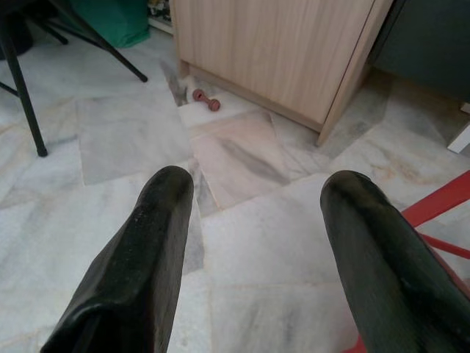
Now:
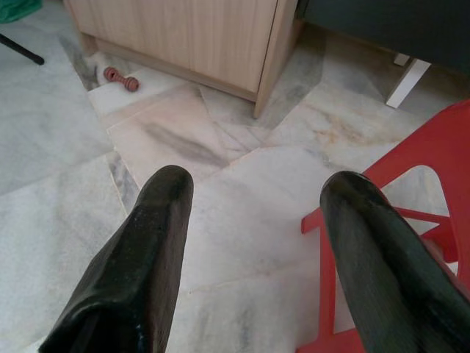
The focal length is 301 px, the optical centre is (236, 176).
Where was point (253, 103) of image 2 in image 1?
[318, 133]
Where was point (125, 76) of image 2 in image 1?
[209, 98]
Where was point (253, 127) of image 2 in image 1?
[315, 154]
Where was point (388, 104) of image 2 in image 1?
[449, 148]
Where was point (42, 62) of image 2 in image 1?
[145, 80]
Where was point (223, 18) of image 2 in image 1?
[304, 59]
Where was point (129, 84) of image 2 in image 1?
[212, 105]
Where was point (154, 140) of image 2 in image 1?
[228, 154]
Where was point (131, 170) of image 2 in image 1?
[206, 176]
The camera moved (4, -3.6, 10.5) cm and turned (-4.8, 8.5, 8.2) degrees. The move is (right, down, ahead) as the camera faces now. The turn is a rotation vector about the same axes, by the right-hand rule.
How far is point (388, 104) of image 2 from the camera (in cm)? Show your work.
Match in image 1: (449, 148)
Lens distortion: small
With the camera's turn undone = (449, 148) rotated by (4.8, -8.5, -8.2) degrees = (383, 101)
Shift in x = 383 − 388 = -5 px, too small to triangulate
Estimated depth ≈ 95.1 cm
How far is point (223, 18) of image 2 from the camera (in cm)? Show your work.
Match in image 1: (304, 59)
Lens distortion: small
With the camera's turn undone = (304, 59) rotated by (4.8, -8.5, -8.2) degrees = (241, 26)
Shift in x = 241 − 223 = 18 px
Pixels from centre = 241 − 236 = 5 px
Depth = (focal length × move right − pixels from centre × move ahead) / shift = (301 × 4 − 5 × 10.5) / 18 = (1204 − 52.5) / 18 = 1151.5 / 18 = 64.0 cm
